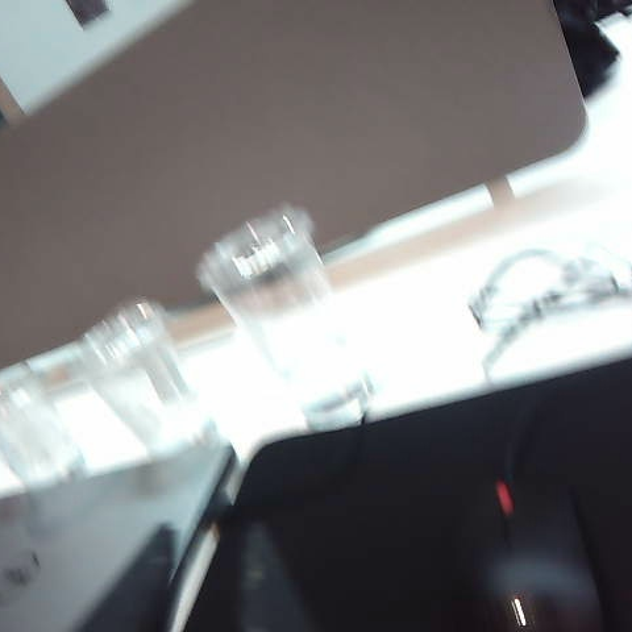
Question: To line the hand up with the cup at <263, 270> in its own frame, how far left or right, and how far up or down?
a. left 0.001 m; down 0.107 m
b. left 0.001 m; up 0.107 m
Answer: a

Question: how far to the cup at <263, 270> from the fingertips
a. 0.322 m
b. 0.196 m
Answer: a

